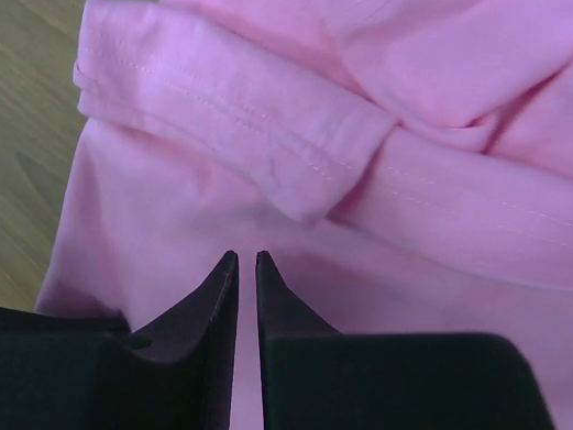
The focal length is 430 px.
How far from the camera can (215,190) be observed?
0.579 feet

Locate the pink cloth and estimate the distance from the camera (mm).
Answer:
(437, 47), 134 mm

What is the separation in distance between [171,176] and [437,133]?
106 mm

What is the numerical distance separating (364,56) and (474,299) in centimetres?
9.0

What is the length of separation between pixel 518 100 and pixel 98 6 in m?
0.154

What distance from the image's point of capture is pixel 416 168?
0.142 meters

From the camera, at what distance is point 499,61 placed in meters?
0.127

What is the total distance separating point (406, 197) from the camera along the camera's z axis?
0.146 metres

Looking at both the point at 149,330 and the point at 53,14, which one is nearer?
the point at 149,330

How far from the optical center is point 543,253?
134 millimetres

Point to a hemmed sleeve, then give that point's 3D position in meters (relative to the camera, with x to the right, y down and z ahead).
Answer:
(240, 130), at (-0.017, -0.031, 0.156)

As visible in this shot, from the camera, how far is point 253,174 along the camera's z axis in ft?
0.524

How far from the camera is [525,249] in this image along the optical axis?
13.6 cm

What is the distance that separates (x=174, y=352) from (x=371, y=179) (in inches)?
3.94

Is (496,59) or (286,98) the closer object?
(496,59)

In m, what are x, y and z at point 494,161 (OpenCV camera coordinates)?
(0.064, -0.017, 0.134)

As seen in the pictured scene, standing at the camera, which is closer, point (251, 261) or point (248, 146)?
point (248, 146)

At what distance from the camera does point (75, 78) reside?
174 mm

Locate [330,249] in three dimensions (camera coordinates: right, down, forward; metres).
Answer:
(0.017, 0.013, 0.167)
